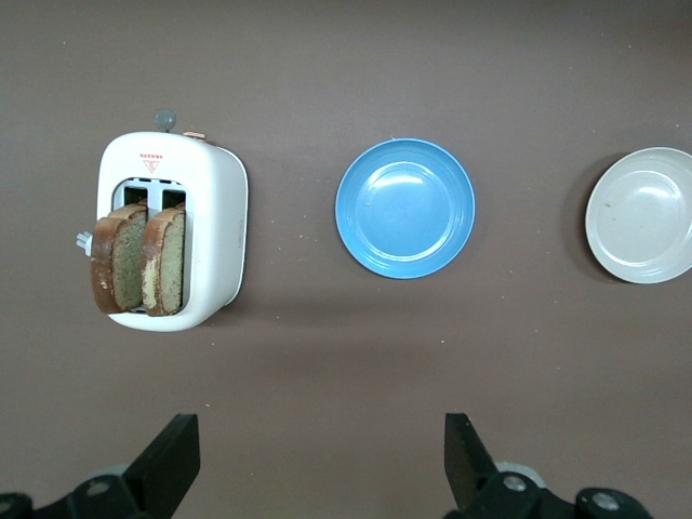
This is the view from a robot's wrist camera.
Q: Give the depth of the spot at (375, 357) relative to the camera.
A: The spot at (375, 357) appears at a camera distance of 65.0 cm.
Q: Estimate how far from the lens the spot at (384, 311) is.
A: The camera sees the spot at (384, 311) at a depth of 64.0 cm.
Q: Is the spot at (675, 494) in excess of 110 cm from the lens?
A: no
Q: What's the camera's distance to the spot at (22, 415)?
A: The spot at (22, 415) appears at a camera distance of 65.1 cm.
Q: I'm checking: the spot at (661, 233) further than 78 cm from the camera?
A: no
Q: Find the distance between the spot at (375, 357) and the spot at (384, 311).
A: Measured point to point, the spot at (375, 357) and the spot at (384, 311) are 7.3 cm apart.
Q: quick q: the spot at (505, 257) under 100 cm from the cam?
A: yes
